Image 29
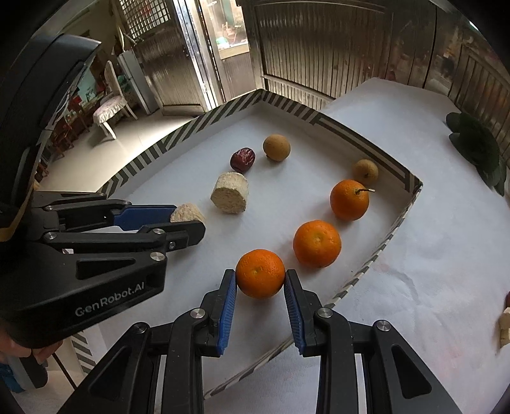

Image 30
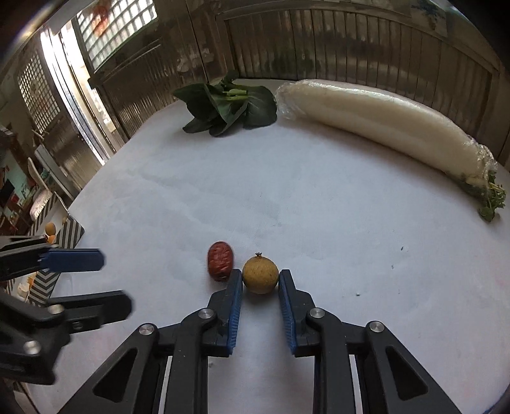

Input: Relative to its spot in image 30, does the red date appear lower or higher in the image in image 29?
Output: higher
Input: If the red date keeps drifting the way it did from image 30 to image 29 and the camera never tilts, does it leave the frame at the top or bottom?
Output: top
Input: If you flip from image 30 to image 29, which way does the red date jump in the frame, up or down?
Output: up
